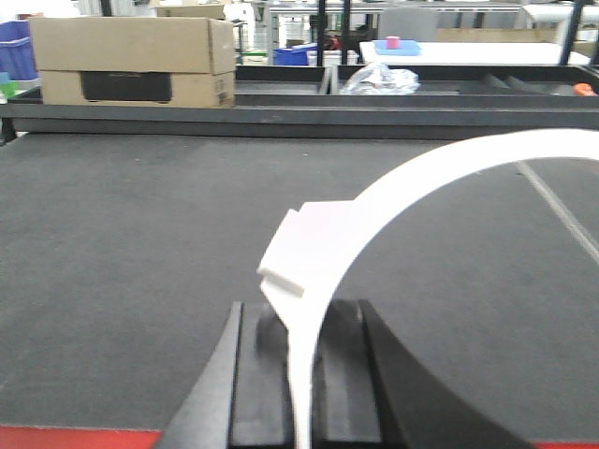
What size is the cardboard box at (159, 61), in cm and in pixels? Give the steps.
Physical span ≈ 51.1 cm
Edge pixels: (36, 60), (234, 63)
Span in the image = √((234 − 36)² + (63 − 60)²) = 198 px
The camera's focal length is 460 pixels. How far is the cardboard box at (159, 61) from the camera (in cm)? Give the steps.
Depth = focal length × physical span ÷ span in the image = 460 × 51.1 ÷ 198 = 118.7 cm
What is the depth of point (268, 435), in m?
0.075
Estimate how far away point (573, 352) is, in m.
0.551
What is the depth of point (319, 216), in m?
0.139
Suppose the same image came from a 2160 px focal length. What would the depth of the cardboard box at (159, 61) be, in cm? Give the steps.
Depth = focal length × physical span ÷ span in the image = 2160 × 51.1 ÷ 198 = 557.5 cm
